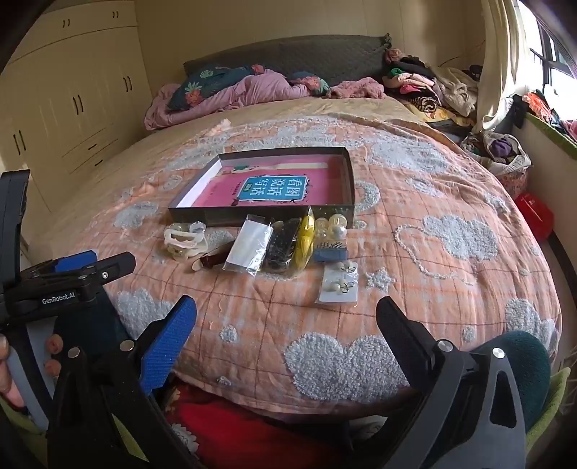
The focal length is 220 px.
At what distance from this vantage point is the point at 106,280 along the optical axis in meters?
0.125

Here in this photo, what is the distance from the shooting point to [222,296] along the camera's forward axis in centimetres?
25.5

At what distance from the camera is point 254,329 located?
0.226m

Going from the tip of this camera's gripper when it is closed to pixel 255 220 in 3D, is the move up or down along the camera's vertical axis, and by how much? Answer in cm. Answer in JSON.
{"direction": "up", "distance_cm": 5.9}

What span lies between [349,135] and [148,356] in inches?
28.33

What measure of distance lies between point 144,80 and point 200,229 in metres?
3.106

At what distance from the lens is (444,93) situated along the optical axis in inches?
42.50

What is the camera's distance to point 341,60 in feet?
4.962

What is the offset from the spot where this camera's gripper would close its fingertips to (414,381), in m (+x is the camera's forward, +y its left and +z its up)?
(-0.065, -0.050, -0.022)

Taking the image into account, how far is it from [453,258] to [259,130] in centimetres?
75.8

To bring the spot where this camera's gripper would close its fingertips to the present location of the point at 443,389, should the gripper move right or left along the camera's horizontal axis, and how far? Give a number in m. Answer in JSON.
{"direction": "right", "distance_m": 0.047}

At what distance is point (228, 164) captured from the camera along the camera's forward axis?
20.03 inches

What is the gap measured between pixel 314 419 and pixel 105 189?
96.7 cm

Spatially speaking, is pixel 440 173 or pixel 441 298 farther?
pixel 440 173

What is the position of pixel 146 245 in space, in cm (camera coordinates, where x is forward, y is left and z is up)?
(33.9, 24.9, -1.6)

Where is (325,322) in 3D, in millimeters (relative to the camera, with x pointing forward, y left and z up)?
(217, -41, -89)

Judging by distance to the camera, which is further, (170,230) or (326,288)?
(170,230)

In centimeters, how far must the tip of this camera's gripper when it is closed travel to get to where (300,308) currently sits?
11.1

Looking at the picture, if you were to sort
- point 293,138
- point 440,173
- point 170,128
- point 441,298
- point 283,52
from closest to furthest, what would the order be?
point 441,298 → point 440,173 → point 293,138 → point 170,128 → point 283,52

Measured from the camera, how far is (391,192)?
0.351 m

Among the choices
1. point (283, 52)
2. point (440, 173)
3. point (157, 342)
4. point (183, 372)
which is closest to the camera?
point (157, 342)

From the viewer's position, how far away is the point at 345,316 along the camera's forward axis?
21.7 centimetres

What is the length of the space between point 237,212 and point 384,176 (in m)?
0.290

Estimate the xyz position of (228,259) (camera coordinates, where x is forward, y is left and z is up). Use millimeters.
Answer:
(255, 69, -26)

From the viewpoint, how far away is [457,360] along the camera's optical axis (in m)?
0.052

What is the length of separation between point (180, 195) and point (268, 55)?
2.082m

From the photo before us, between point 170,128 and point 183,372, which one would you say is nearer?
point 183,372
